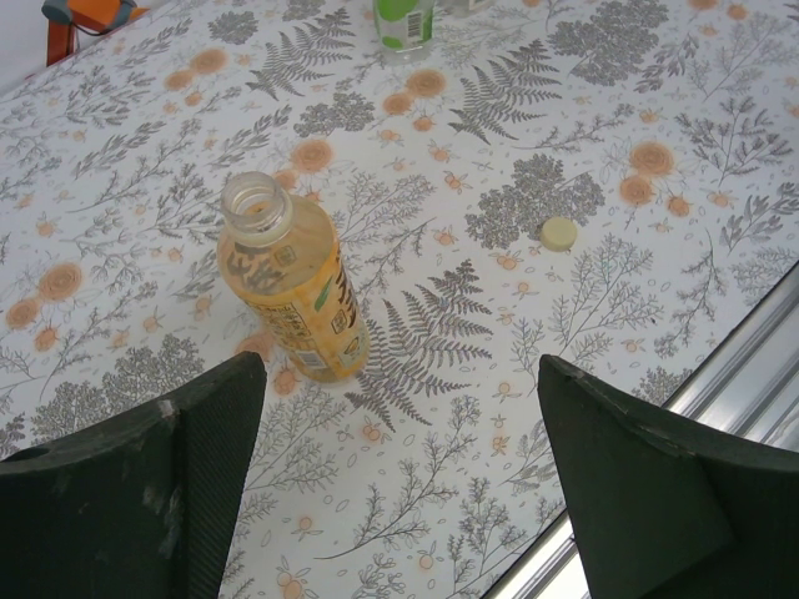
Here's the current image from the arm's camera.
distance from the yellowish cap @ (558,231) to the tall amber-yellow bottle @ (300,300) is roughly 26 centimeters
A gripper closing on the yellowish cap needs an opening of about 3 centimeters.
